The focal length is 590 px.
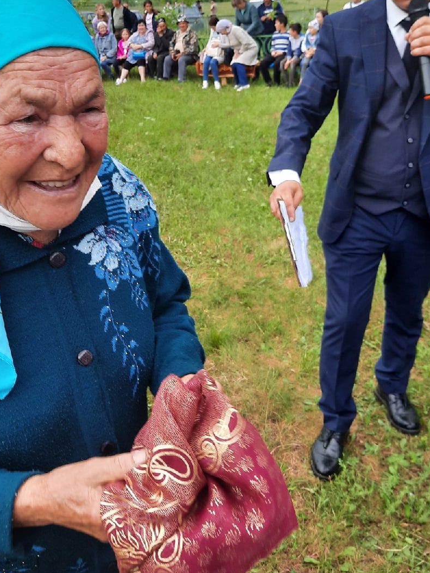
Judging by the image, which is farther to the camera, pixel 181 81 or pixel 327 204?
pixel 181 81

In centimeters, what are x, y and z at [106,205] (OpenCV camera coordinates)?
(-25, -19, 137)

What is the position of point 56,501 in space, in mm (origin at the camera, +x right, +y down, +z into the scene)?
(-286, 385, 1085)

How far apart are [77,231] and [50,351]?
0.86 feet

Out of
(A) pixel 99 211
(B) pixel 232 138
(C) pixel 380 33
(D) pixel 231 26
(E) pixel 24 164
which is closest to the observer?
(E) pixel 24 164

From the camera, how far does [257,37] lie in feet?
43.9

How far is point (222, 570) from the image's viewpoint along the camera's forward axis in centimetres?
108

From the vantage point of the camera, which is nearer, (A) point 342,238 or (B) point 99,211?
(B) point 99,211

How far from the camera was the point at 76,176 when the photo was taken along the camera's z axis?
3.91 ft

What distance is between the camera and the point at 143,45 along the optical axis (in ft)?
43.6

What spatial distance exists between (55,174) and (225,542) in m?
0.74

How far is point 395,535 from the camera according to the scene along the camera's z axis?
2.83m

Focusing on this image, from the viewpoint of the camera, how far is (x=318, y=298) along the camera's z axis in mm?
4710

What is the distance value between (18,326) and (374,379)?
3.03 metres

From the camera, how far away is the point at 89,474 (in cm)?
108

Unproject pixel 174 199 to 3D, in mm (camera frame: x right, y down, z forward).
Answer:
(-448, -959, 6508)

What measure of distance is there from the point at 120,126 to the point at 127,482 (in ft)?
28.2

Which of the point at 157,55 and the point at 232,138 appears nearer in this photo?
the point at 232,138

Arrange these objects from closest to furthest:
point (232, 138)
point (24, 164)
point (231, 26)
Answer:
1. point (24, 164)
2. point (232, 138)
3. point (231, 26)

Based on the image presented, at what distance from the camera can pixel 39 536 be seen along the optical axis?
4.11ft

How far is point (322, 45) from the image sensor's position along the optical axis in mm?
2555

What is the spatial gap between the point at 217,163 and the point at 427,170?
5223 mm

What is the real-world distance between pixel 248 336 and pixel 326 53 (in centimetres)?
219
